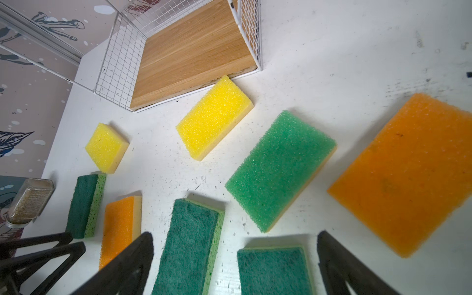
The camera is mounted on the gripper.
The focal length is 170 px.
[request] After rotating the image a quarter turn to the left, would the orange sponge at (405,183) sit above or below the dark green sponge at (274,272)?
[reply] above
[request] Suppose the orange sponge at (405,183) and the dark green sponge at (274,272) trade spots. Would the orange sponge at (405,183) then be the one farther right in the image?
[reply] no
